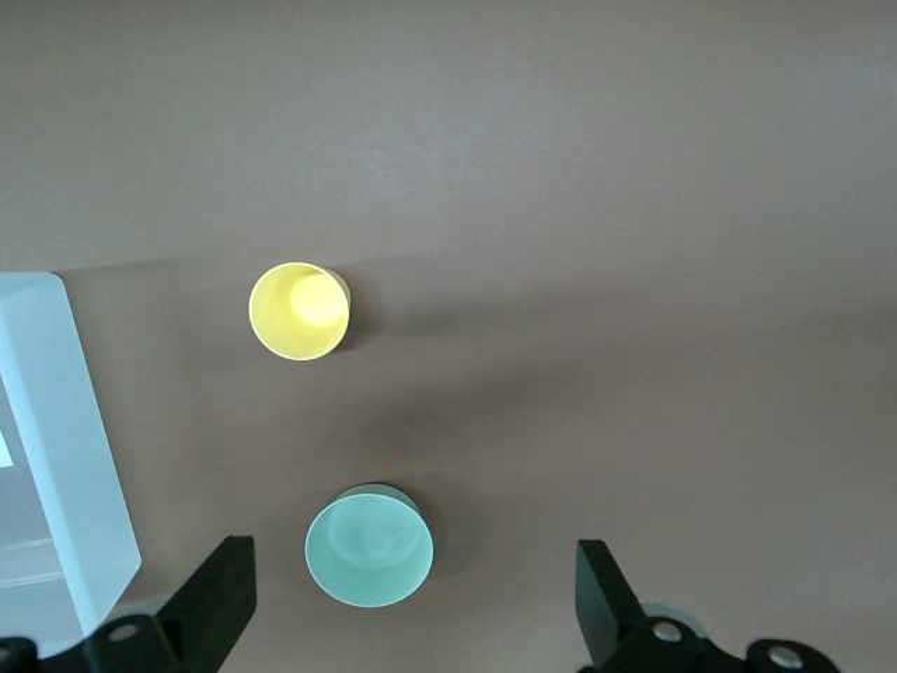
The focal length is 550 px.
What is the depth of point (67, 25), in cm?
43.3
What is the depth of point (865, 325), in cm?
51.8
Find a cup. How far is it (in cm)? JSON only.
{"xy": [299, 313], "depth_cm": 47.9}
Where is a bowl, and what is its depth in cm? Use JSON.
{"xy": [366, 546], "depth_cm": 54.1}
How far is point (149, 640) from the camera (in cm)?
10.1
